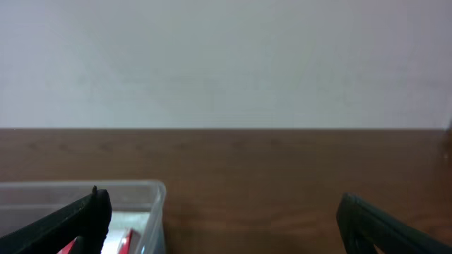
Where is the container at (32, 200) left-right relative to the gripper fingers, and how far? Reply in plain English.
26.0 cm to the left to line up with the container.
In gripper-forward terms, how far away is the container from the tips? Tell me briefly.
16.3 cm.
